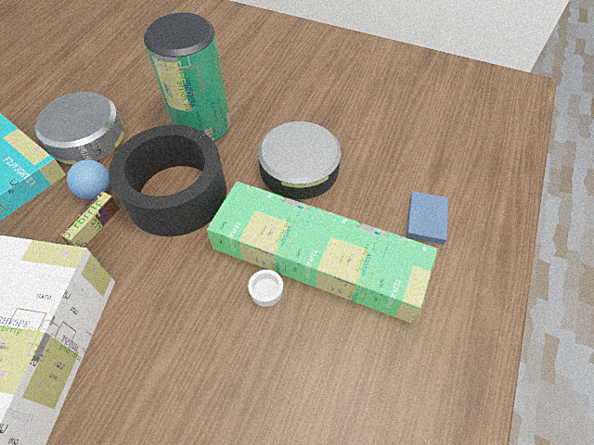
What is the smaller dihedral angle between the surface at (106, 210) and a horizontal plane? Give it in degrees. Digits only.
89
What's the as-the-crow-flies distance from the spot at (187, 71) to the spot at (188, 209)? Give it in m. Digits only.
0.13
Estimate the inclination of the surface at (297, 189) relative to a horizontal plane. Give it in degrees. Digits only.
90
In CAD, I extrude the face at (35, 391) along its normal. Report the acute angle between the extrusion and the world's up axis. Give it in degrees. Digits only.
90
